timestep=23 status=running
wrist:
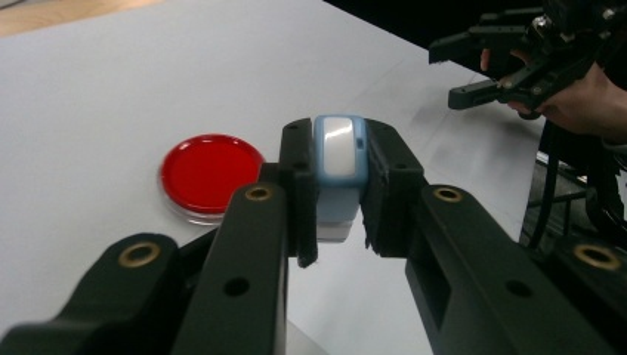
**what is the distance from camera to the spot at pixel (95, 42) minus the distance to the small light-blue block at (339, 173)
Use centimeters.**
23.8cm

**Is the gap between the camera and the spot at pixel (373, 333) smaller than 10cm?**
No

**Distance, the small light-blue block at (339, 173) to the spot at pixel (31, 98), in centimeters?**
30.1cm

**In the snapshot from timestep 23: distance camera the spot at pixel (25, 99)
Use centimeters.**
26.2cm

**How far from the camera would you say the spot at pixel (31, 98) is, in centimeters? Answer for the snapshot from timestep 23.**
26.5cm

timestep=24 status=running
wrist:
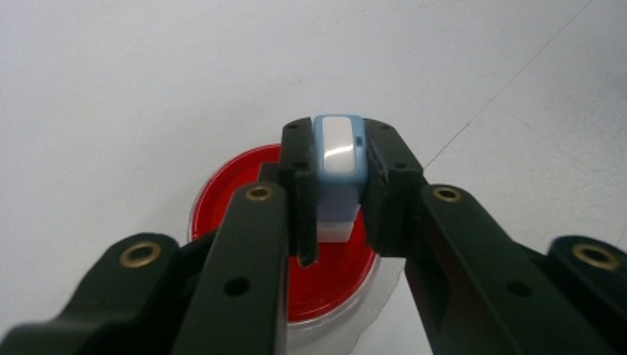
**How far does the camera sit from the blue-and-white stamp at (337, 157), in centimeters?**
9.7cm

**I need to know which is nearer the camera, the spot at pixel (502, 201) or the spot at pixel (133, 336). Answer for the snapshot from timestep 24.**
The spot at pixel (133, 336)

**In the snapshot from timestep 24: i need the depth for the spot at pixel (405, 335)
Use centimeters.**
12.5cm

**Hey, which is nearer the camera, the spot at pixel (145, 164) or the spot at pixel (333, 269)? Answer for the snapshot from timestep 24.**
The spot at pixel (333, 269)

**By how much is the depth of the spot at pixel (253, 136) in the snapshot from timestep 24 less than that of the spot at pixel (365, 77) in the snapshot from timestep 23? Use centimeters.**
23.6cm

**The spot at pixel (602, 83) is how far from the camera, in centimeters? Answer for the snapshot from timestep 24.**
21.9cm

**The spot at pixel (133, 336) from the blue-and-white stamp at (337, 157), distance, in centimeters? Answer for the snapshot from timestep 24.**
6.7cm

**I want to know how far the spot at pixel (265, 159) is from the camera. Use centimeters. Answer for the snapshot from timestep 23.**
25.5cm

